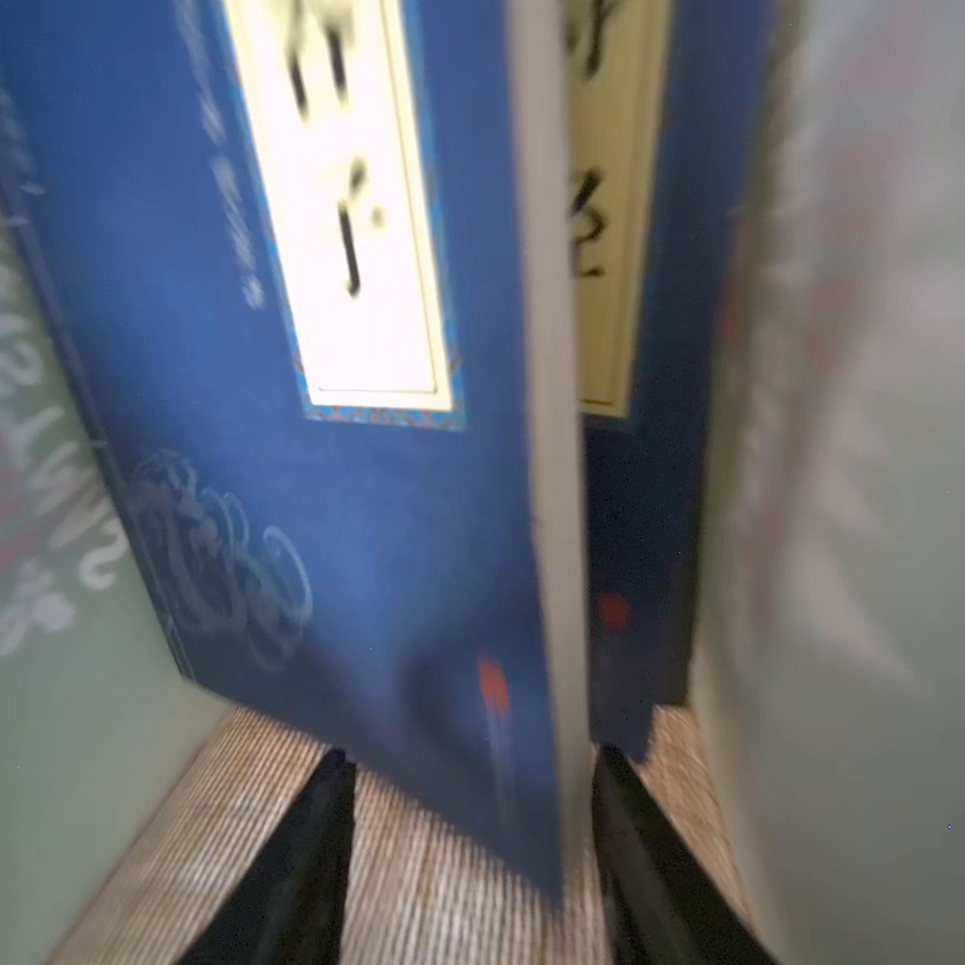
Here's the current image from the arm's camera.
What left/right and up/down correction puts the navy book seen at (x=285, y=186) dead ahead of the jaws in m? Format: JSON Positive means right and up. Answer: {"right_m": -0.031, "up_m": 0.088}
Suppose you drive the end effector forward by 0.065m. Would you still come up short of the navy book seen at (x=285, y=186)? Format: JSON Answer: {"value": false}
